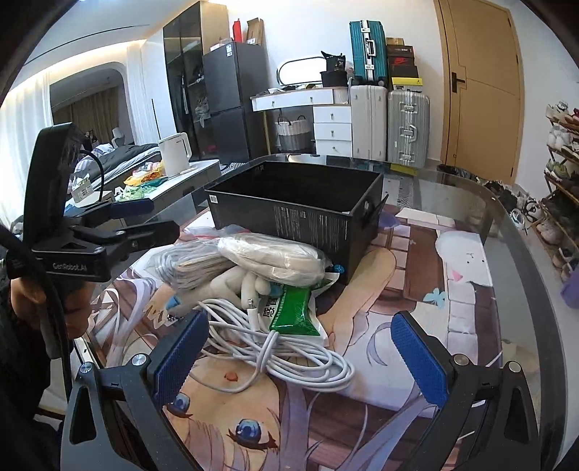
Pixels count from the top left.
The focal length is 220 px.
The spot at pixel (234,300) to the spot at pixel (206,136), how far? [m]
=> 2.84
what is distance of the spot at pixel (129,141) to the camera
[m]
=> 2.66
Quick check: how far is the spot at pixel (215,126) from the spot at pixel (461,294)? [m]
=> 2.68
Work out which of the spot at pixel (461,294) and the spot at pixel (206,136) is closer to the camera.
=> spot at pixel (461,294)
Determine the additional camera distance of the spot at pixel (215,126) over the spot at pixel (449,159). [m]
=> 0.38
